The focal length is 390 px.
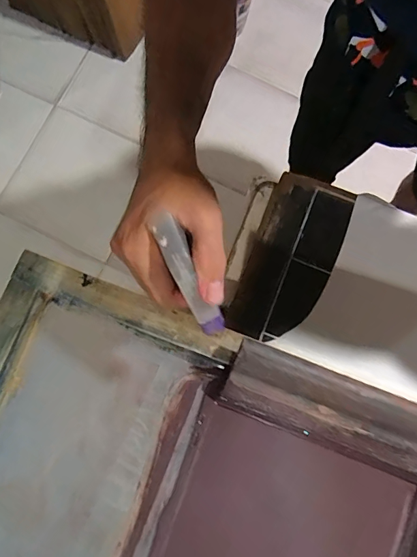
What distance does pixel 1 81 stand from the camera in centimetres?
129.4

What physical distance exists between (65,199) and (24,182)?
0.134m

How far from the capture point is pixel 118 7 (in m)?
1.140

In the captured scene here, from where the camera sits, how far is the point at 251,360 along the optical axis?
39.6 cm

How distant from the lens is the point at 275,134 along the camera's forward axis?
141.3 centimetres

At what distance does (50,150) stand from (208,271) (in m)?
1.244

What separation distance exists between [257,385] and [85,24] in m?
1.382

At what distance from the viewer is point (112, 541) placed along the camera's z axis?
43.5 centimetres

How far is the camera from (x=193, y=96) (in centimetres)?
34.2

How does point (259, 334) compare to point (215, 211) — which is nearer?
point (215, 211)

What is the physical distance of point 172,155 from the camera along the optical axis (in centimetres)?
30.2

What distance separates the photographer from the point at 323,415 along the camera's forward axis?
41.3 centimetres

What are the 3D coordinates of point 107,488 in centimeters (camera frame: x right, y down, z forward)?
(-11.4, 23.6, 44.3)

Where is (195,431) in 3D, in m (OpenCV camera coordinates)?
(-0.015, 0.177, 0.457)

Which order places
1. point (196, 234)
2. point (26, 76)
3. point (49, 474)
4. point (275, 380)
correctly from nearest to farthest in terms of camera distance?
point (196, 234)
point (275, 380)
point (49, 474)
point (26, 76)

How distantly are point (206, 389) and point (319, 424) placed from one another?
13.1 cm

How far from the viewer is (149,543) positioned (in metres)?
0.436

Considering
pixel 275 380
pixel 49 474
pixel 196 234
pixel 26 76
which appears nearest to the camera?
pixel 196 234

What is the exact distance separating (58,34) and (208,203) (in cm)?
140.1

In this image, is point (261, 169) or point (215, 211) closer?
point (215, 211)

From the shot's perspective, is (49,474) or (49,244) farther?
(49,244)

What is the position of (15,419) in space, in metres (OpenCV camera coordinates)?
(-0.223, 0.162, 0.453)

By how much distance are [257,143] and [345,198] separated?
3.208ft
